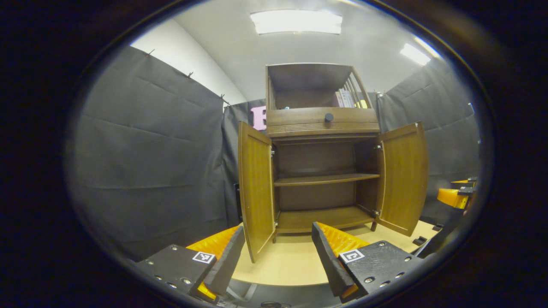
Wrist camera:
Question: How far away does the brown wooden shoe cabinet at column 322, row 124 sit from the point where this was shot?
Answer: 20.1 in

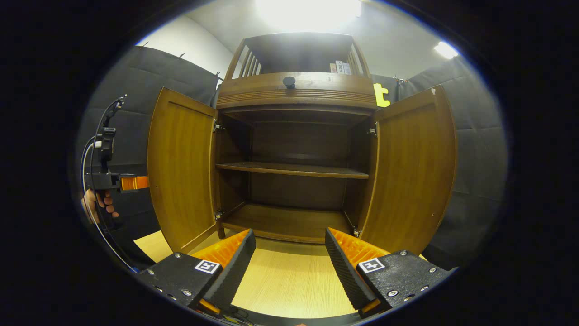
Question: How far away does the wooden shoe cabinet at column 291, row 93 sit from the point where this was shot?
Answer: 15.5 in

